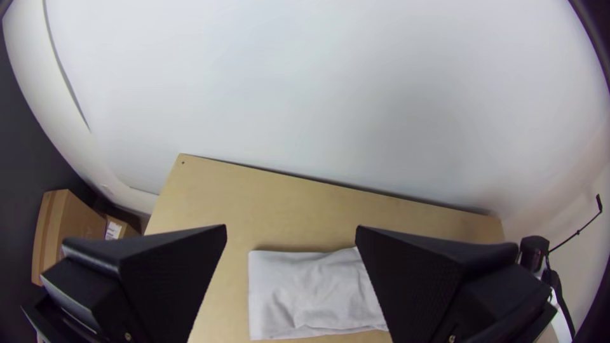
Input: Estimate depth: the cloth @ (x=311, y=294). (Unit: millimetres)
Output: 400 millimetres
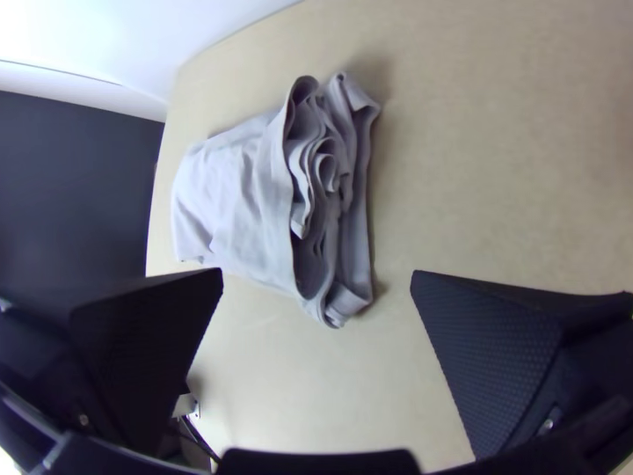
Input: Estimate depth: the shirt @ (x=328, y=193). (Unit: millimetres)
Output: 235 millimetres
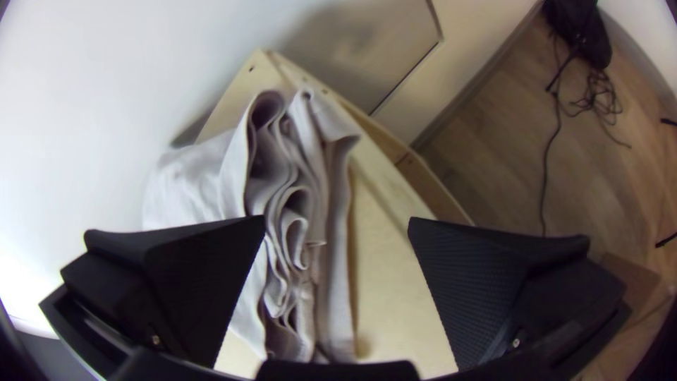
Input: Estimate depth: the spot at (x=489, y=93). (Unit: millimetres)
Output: 744 millimetres
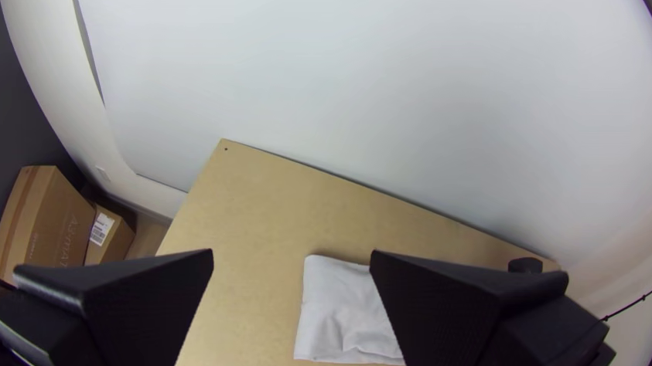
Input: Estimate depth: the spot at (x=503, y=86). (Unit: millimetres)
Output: 353 millimetres
